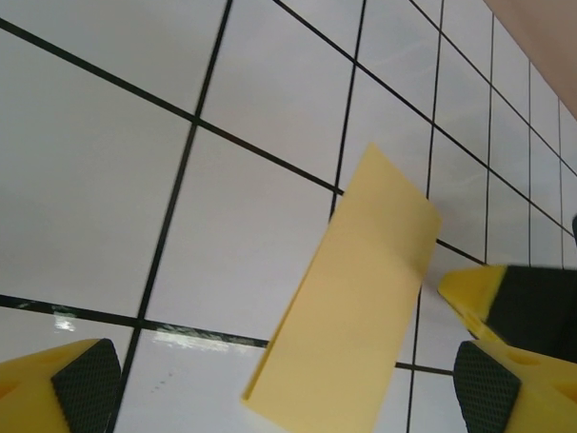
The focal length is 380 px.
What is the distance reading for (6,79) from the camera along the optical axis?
141 mm

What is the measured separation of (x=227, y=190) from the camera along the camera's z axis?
0.194 metres

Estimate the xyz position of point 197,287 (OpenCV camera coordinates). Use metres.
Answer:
(-0.043, 0.034, 0.178)

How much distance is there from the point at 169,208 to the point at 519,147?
0.424m

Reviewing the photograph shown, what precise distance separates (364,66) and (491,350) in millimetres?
241

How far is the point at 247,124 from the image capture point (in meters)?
0.207

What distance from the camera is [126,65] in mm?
170

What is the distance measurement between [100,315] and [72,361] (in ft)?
0.267

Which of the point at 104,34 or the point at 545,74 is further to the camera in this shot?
the point at 545,74

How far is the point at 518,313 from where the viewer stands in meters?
0.198

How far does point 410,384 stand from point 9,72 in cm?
29.0

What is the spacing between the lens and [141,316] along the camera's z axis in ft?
0.527

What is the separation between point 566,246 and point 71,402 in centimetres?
58.5

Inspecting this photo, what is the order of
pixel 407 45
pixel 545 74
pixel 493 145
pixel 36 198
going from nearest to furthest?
1. pixel 36 198
2. pixel 407 45
3. pixel 493 145
4. pixel 545 74

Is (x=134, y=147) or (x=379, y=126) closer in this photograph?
(x=134, y=147)

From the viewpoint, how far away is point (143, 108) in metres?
0.172

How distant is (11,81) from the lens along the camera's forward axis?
142 millimetres

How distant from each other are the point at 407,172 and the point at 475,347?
22.5cm

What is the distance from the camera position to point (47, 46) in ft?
0.496

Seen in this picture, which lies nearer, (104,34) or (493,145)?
(104,34)

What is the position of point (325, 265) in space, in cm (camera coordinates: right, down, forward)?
(2.2, 3.0, 22.9)

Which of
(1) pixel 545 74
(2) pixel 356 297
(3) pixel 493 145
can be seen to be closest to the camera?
(2) pixel 356 297

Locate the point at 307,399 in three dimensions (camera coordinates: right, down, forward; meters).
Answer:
(0.010, 0.102, 0.209)
